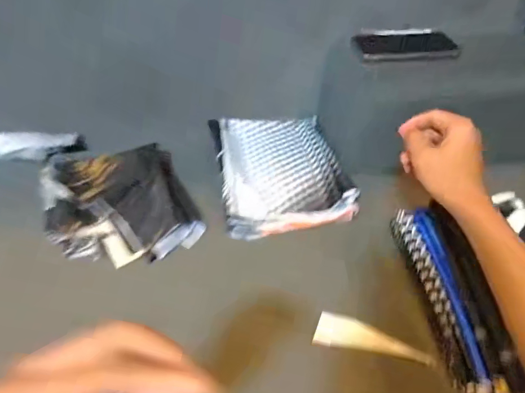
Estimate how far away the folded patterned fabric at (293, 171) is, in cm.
65.5
